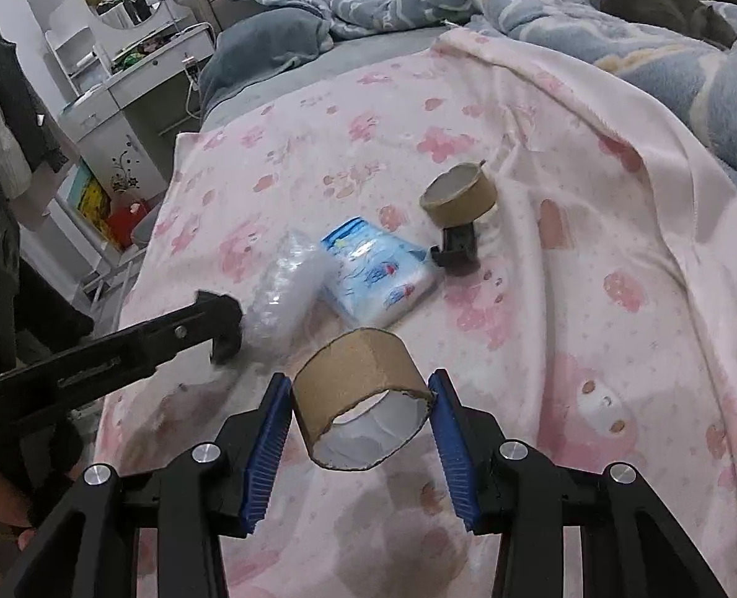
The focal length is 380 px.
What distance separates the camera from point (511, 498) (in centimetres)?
6.7

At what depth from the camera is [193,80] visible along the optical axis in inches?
47.53

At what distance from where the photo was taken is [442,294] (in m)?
0.206

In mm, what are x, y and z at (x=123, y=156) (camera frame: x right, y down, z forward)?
(-1086, -619, 1343)

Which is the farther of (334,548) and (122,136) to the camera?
(122,136)

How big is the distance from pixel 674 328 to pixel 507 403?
0.310ft

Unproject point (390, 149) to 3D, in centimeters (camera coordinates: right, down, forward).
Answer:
(2.1, -13.8, 33.3)

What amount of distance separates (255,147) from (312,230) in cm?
24.8

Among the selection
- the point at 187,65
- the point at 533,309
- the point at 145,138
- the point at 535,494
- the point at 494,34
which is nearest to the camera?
the point at 535,494

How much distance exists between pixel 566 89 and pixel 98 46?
1977 millimetres

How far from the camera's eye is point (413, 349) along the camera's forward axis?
188 mm

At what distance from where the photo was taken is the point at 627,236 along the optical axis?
18.5 centimetres

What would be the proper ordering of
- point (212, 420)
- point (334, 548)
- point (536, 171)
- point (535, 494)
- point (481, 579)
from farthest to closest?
point (536, 171) → point (212, 420) → point (334, 548) → point (481, 579) → point (535, 494)

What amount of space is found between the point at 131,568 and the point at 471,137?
343 millimetres

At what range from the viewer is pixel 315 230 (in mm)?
283

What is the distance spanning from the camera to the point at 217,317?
0.182 metres

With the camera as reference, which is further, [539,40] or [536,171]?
[539,40]

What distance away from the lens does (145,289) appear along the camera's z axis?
0.322m

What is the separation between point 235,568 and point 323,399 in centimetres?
10.3

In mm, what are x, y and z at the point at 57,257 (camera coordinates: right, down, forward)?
(-1211, -144, 1114)

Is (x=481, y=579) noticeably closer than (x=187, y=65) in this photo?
Yes

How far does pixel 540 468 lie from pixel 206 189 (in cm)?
45.2

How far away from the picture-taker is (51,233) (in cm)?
103.5
